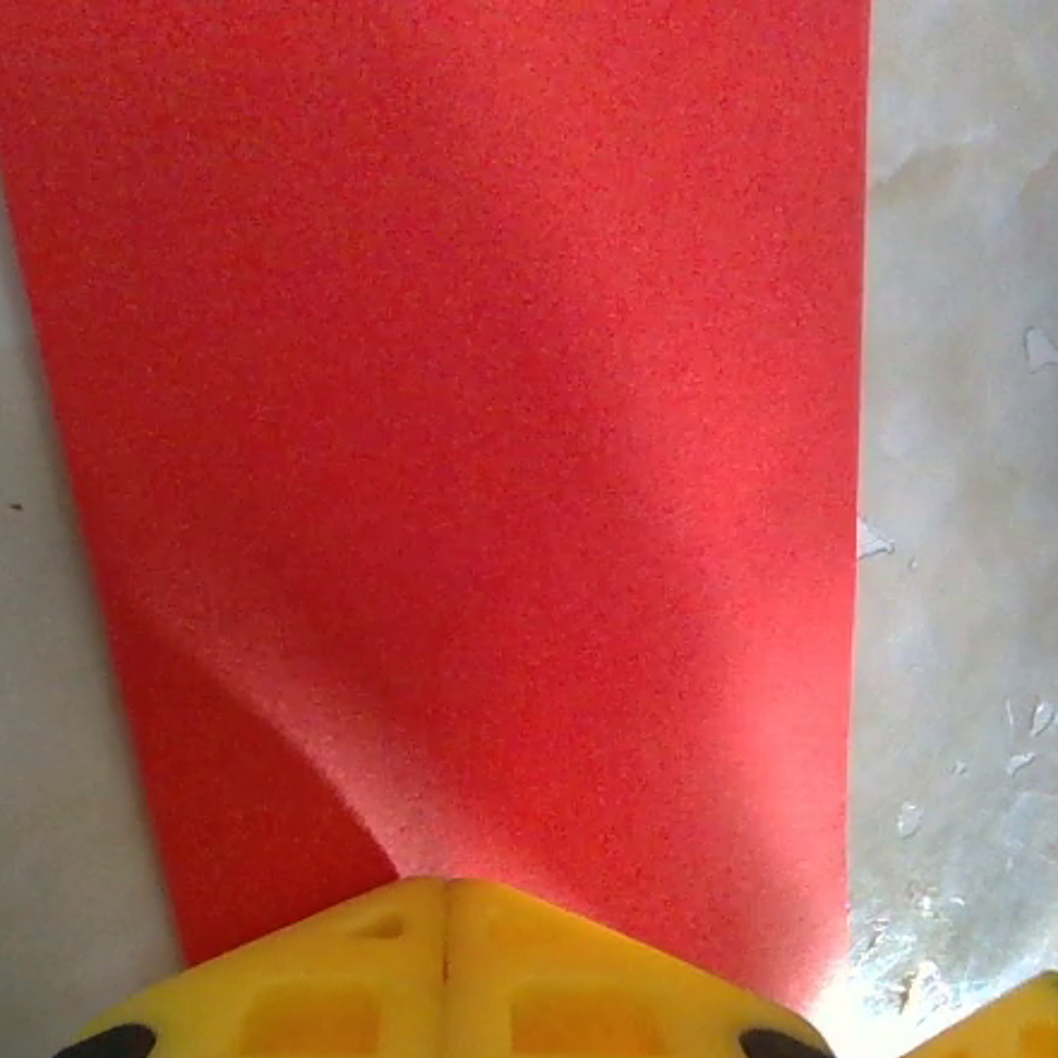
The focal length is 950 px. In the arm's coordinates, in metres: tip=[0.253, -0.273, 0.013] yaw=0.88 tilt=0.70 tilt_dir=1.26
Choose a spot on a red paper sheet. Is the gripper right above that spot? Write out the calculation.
Red paper sheet: pixel (445, 310)
Going straight down, the gripper lands at: (433, 919)
Error right in the image ≈ 0.001 m
Error up in the image ≈ 0.059 m
Image right, in the arm's axes = (cos(yaw), sin(yaw)) = (cos(0.88), sin(0.88)) = (0.637, 0.771)
Image up, in the arm's axes = (-sin(yaw), cos(yaw)) = (-0.771, 0.637)
Move = error right × image right + error up × image up = 0.001 × (0.637, 0.771) + 0.059 × (-0.771, 0.637) = (-0.045, 0.038) m
Goal = tip + move = (0.253, -0.273) + (-0.045, 0.038) = (0.208, -0.235) m
Length of the move = √((-0.045)² + 0.038²) = 0.059 m
Lined up (within 0.02 m)? 0.059 ≥ 0.02, so no
